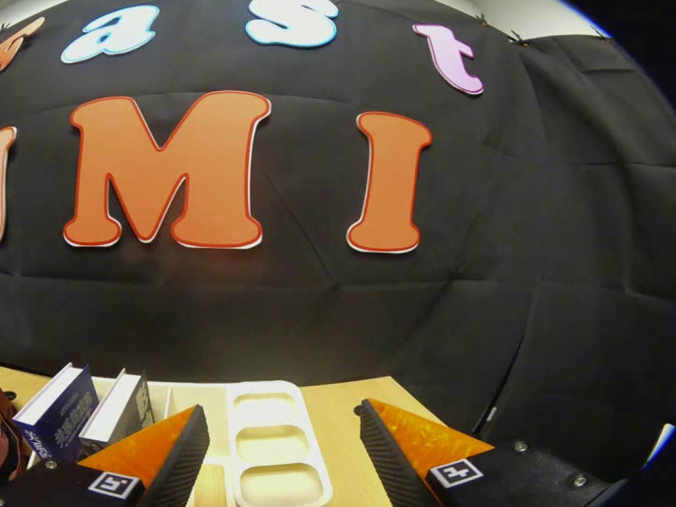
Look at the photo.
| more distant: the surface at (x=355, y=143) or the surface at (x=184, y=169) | the surface at (x=355, y=143) |
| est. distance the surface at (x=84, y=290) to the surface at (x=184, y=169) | 31.8 centimeters |
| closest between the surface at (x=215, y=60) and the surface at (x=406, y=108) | the surface at (x=215, y=60) |
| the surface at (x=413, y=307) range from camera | 62.9 centimeters |
